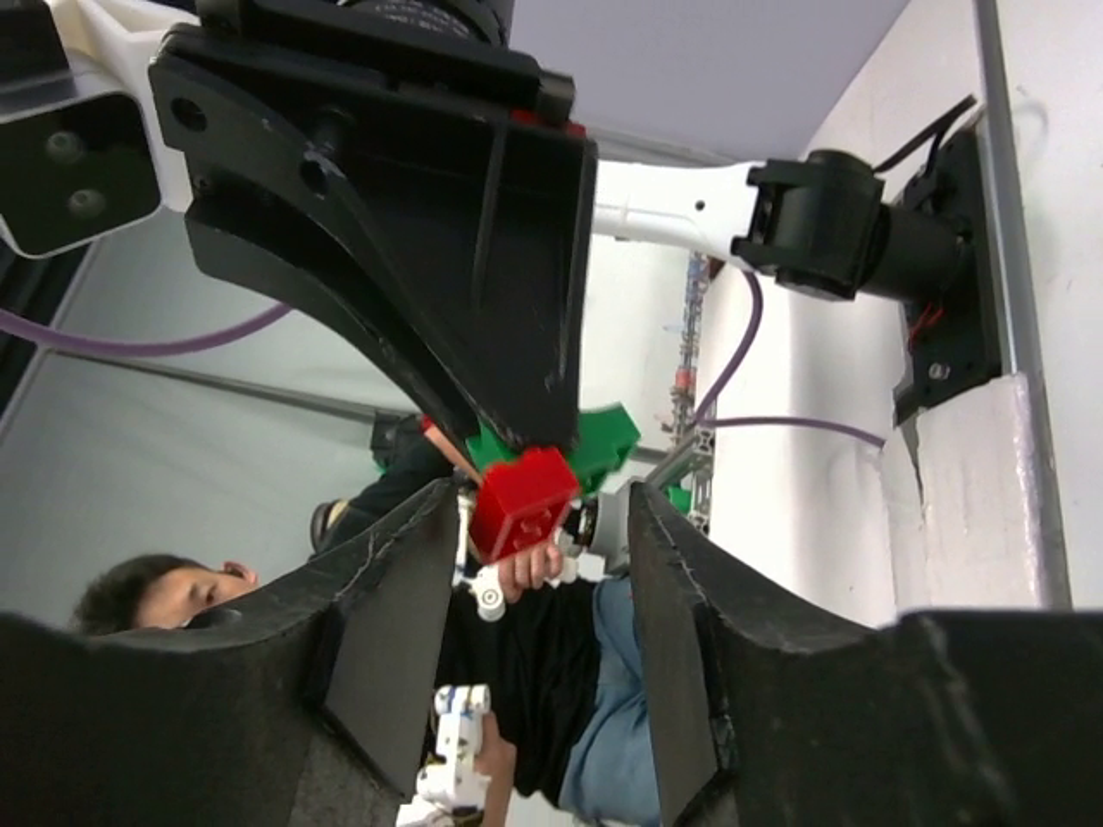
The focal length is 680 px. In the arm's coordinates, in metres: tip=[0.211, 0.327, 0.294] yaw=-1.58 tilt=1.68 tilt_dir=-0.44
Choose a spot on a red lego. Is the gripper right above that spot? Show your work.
Red lego: at (521, 497)
Going straight down, the gripper lands: right of the image
Error right in the image ≈ 0.011 m (as if seen from straight overhead; perspective puts the point's pixel left of the landing spot)
Error up in the image ≈ -0.022 m
Image right, in the arm's axes = (cos(yaw), sin(yaw)) = (cos(-1.58), sin(-1.58)) = (-0.009, -1.000)
Image up, in the arm's axes = (-sin(yaw), cos(yaw)) = (1.000, -0.009)
Move = error right · image right + error up · image up = 0.011 · (-0.009, -1.000) + (-0.022) · (1.000, -0.009) = (-0.022, -0.011) m
Goal = tip + move = (0.211, 0.327) + (-0.022, -0.011) = (0.189, 0.316) m
Distance to move = √((-0.022)² + (-0.011)²) = 0.025 m
Lined up (within 0.02 m)? 0.025 ≥ 0.02, so no
